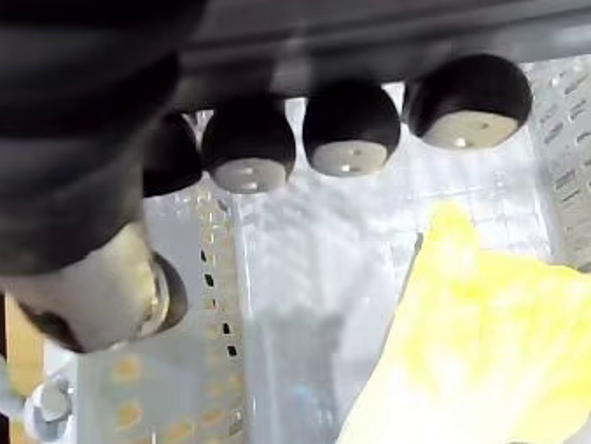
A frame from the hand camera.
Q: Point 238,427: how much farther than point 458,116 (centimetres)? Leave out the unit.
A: 23.8
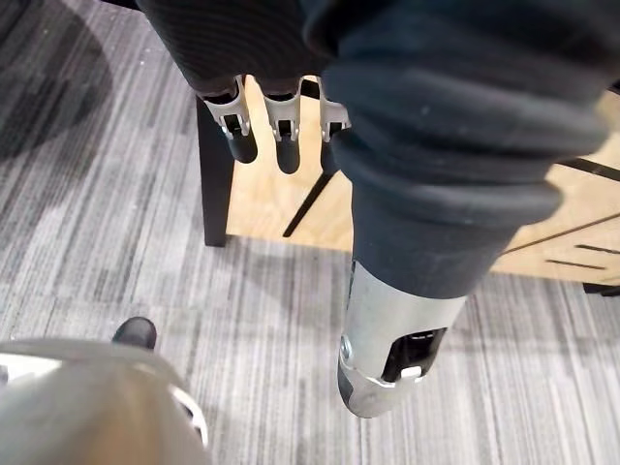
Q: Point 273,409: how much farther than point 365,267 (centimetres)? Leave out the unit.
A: 46.3
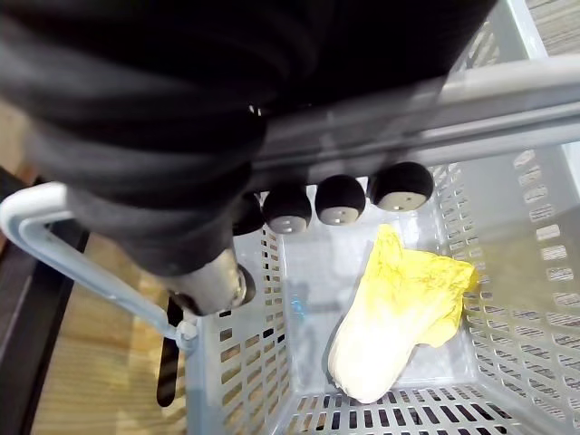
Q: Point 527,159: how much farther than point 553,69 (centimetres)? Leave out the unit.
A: 12.1
